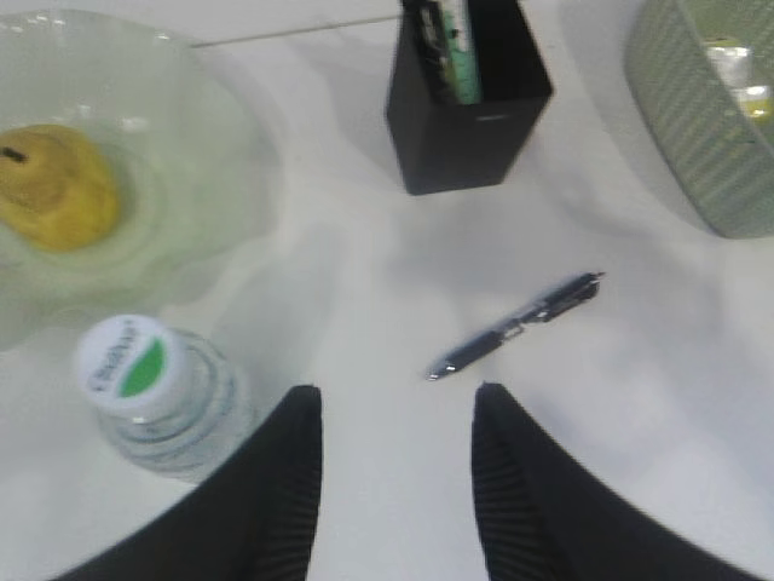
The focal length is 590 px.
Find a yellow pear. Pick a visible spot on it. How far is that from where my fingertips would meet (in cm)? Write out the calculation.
Where the fingertips would meet: at (398, 427), depth ≈ 12.0 cm
Yellow pear: at (55, 188), depth ≈ 32.0 cm
Forward = object depth - fingertip depth = 32.0 - 12.0 = 20.0 cm
Right of the fingertips ≈ -18.0 cm
Down from the fingertips ≈ -7.6 cm
Straight-line distance = √(forward² + right² + down²) = √(20.0² + (-18.0)² + (-7.6)²) = 28.0 cm
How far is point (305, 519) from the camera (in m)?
0.102
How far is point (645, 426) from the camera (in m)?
0.384
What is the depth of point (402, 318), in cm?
38.9
